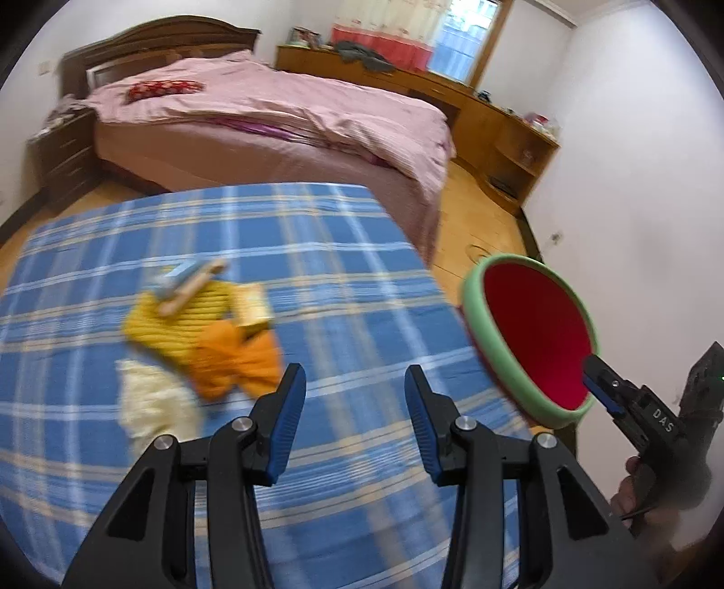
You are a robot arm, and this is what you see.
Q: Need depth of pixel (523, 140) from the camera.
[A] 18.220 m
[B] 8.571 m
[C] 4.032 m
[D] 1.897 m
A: [D] 1.897 m
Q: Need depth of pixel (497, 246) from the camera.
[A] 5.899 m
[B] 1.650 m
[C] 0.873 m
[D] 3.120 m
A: [B] 1.650 m
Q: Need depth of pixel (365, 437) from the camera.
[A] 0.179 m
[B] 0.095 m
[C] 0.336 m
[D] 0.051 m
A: [A] 0.179 m
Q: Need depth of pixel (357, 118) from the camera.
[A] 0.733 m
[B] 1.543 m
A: [A] 0.733 m
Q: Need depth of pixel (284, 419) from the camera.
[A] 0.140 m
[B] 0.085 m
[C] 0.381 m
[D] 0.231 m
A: [B] 0.085 m
